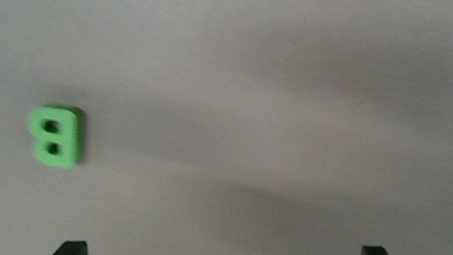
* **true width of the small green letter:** 25 mm
